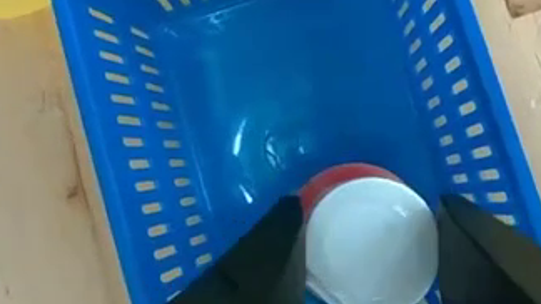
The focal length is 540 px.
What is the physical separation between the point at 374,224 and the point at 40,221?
0.526 feet

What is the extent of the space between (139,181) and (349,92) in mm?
84

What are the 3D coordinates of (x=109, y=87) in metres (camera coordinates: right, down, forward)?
(-0.047, -0.019, 0.167)

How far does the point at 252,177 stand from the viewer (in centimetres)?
20.7

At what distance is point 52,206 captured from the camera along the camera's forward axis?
8.59 inches

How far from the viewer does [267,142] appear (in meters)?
0.207

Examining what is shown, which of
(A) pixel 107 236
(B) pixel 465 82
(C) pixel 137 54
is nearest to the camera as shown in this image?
(B) pixel 465 82

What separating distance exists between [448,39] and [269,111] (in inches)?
2.94

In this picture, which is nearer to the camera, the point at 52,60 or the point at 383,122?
the point at 383,122

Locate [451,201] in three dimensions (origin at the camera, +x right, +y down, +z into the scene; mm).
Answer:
(36, 10, 104)

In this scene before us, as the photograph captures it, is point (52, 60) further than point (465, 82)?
Yes

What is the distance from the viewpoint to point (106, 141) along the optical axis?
0.513ft

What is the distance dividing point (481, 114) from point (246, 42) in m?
0.096

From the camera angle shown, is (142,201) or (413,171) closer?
(142,201)

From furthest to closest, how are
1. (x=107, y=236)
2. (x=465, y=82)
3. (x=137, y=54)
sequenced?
(x=107, y=236), (x=137, y=54), (x=465, y=82)

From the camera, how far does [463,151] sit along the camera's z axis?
0.168 metres

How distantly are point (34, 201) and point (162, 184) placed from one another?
0.068m

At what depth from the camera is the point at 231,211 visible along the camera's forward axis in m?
0.208

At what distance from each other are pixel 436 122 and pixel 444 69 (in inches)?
0.96

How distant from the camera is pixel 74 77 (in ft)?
0.513

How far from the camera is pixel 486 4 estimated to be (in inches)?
7.88

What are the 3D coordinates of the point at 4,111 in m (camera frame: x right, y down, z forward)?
(-0.103, -0.016, 0.223)

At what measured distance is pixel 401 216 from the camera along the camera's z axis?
99 millimetres
